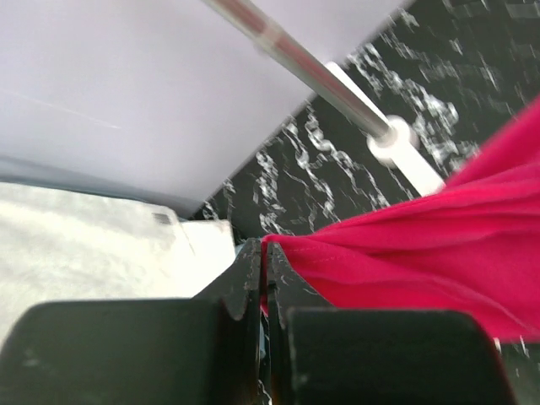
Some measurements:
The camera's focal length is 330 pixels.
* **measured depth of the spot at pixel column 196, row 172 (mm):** 617
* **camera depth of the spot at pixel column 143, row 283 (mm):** 489
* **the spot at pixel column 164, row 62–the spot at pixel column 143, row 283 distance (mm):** 319
